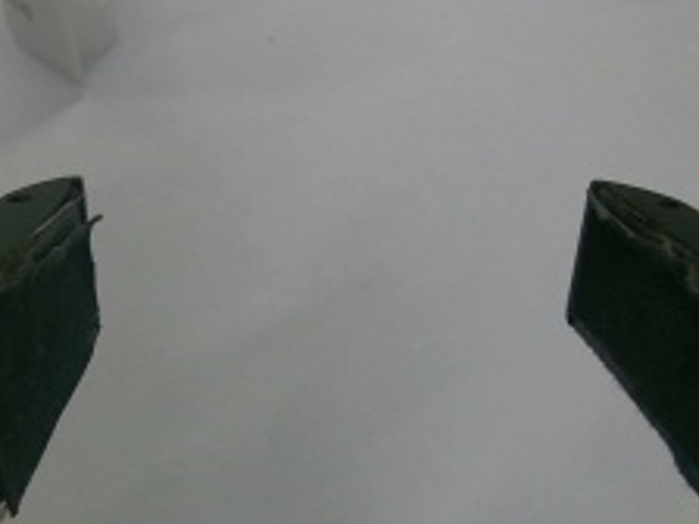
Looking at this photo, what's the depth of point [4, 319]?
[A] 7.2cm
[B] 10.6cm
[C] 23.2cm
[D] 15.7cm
A
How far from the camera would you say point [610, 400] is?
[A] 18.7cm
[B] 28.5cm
A
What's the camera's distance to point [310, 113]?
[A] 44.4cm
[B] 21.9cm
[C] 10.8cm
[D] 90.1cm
B
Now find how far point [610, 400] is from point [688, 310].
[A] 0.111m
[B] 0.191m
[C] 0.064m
A
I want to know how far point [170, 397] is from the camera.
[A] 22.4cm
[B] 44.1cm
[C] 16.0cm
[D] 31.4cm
C
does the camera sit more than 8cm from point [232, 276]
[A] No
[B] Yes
B
